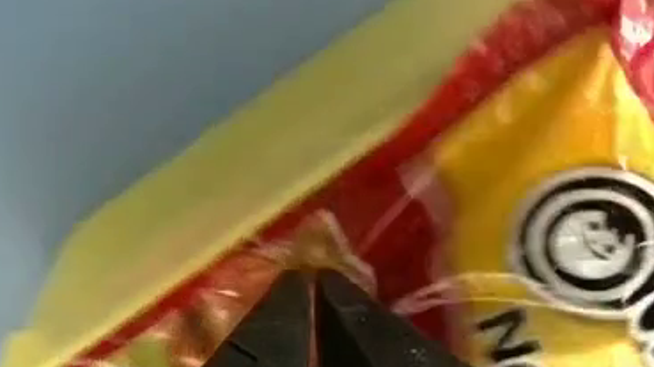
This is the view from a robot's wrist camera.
Could you estimate how far the surface at 357,295 is from the camera? ~9.4 cm
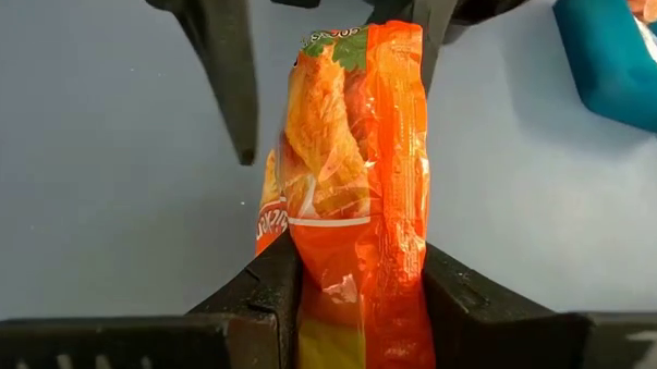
Could you estimate how far the surface at 330,114 is from the camera? ~8.2 cm
